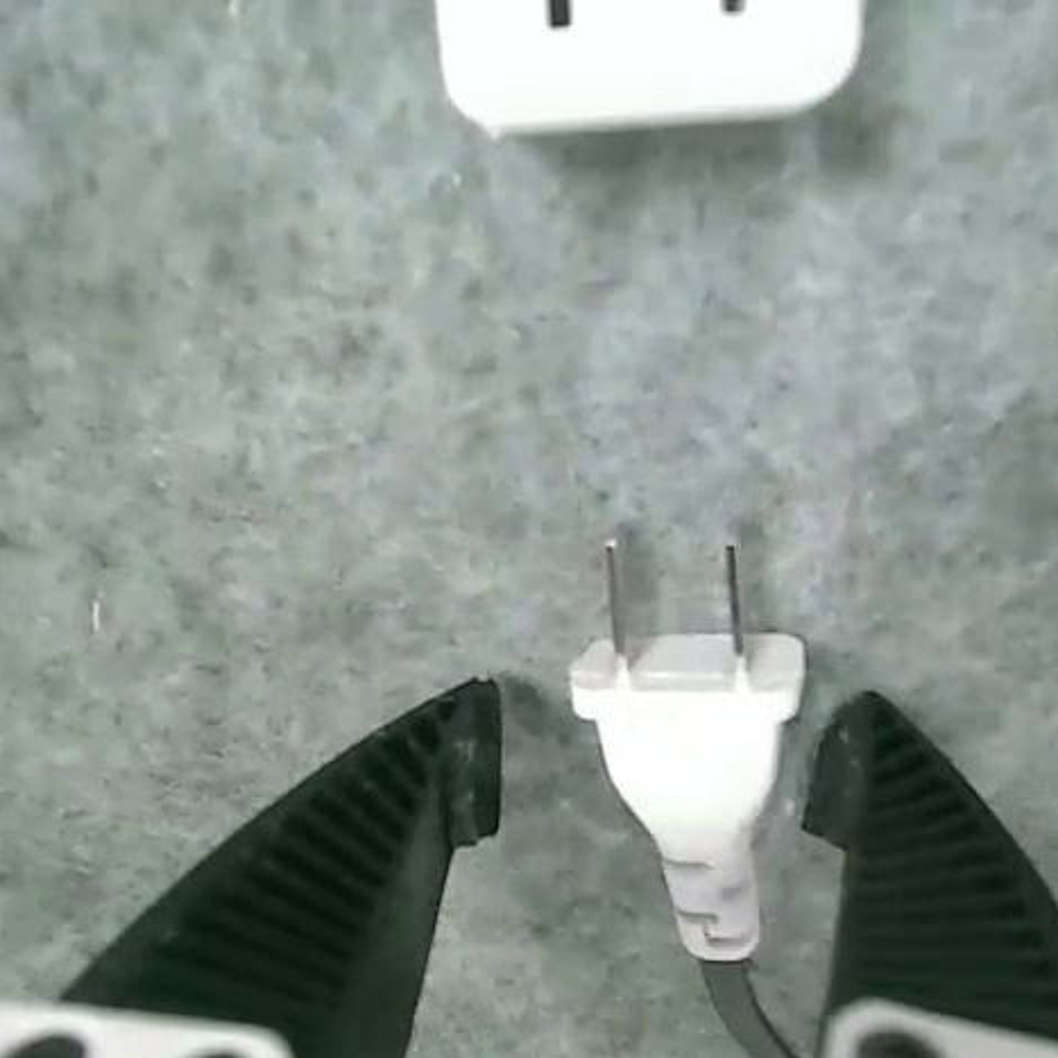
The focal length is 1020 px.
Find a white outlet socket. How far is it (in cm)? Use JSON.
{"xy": [653, 50], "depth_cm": 7.3}
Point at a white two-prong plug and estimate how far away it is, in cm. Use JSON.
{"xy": [694, 730], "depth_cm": 11.2}
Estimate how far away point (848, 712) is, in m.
0.118
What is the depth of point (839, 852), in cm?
13.1
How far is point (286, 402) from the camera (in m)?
0.111
